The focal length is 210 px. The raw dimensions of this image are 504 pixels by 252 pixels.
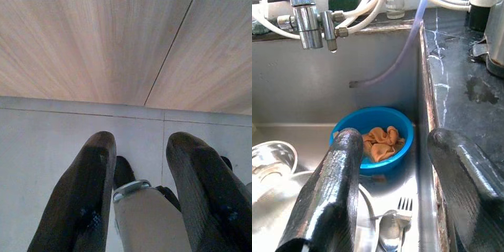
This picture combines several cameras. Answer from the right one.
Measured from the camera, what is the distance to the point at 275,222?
1.092 ft

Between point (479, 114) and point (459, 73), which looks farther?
point (459, 73)

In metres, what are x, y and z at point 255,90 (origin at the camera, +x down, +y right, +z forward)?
(-0.084, -0.288, 0.486)

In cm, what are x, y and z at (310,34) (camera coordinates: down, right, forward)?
(-9.3, -6.9, 21.1)

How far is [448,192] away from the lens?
8.5 cm

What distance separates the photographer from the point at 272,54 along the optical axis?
412 millimetres

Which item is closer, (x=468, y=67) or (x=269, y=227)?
(x=468, y=67)

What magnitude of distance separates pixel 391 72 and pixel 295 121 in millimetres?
294

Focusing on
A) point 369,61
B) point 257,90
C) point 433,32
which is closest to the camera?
point 433,32

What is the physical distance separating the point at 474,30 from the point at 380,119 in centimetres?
24.3

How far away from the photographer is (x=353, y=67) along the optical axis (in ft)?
1.325

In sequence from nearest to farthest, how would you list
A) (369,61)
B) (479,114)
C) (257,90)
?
(479,114) < (369,61) < (257,90)

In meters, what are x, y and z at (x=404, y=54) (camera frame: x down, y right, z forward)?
(-0.124, 0.046, 0.364)

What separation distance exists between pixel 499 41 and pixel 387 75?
0.778 feet

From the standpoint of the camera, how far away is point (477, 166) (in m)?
0.066

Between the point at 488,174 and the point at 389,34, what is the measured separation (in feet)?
1.093

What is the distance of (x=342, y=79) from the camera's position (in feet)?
1.411

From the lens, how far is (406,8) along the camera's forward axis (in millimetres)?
362

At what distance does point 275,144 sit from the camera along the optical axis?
0.443 m

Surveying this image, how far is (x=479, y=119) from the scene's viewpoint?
15.3 centimetres

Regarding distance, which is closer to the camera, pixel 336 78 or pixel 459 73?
pixel 459 73

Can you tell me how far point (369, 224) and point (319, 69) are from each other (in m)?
0.300

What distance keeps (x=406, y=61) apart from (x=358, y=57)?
3.53 inches
